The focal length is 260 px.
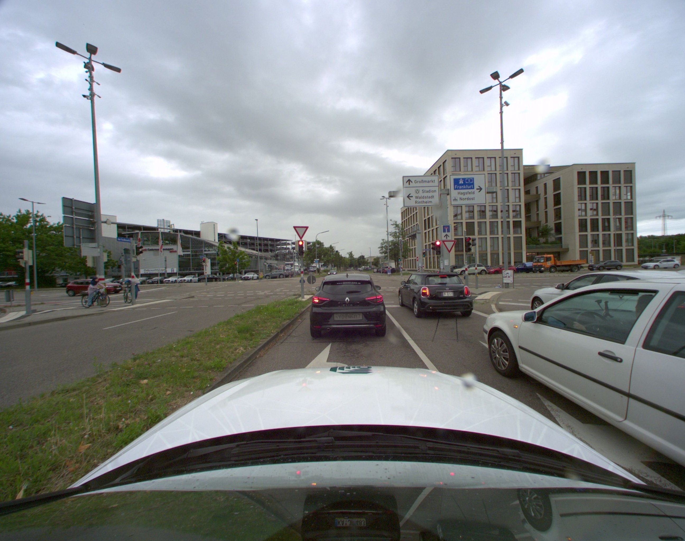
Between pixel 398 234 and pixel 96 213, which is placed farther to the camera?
pixel 398 234

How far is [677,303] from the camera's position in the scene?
2.01 meters

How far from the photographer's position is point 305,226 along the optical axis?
13.8 m

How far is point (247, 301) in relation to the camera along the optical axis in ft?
45.7

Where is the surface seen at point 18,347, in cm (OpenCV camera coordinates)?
(-731, 173, 570)

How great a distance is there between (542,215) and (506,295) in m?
69.9

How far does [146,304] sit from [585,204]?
79.8m

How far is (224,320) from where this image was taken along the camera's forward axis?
26.4 ft

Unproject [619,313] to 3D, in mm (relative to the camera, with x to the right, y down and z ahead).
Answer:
(2272, 364, 2138)

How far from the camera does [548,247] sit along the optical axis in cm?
5961

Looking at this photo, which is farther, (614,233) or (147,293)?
(614,233)

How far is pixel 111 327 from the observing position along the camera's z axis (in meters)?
7.60

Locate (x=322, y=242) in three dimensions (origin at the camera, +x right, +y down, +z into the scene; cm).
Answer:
(-545, -563, 5630)

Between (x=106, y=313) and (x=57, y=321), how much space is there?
1559 mm

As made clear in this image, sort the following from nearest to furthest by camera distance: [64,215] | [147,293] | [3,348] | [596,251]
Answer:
[3,348] → [64,215] → [147,293] → [596,251]

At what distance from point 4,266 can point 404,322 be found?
201ft

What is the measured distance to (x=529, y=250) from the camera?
58.5m

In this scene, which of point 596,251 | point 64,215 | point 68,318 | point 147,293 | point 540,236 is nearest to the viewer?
point 68,318

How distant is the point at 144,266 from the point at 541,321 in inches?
2963

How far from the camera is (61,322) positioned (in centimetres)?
891

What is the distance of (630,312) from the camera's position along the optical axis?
2.05 m

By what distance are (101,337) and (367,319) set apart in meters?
6.67

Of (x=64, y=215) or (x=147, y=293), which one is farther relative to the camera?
(x=147, y=293)
